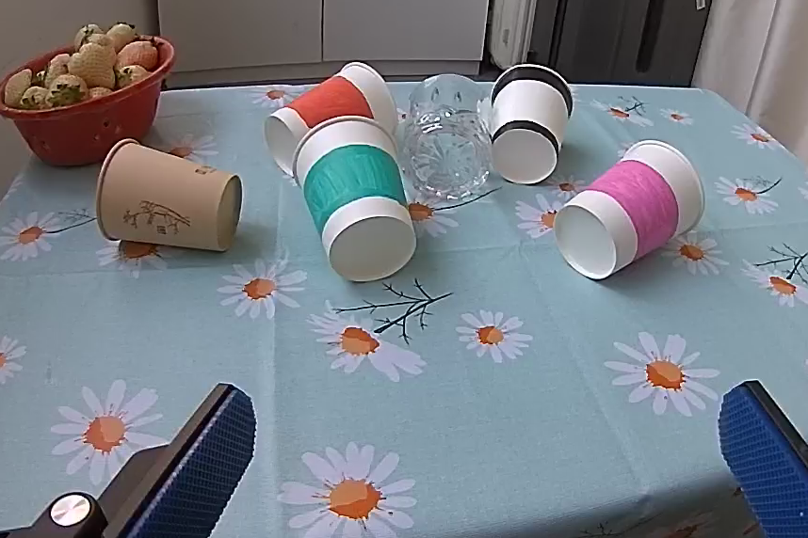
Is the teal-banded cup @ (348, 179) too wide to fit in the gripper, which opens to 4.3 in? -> no
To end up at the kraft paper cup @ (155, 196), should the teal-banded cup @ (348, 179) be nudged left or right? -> left
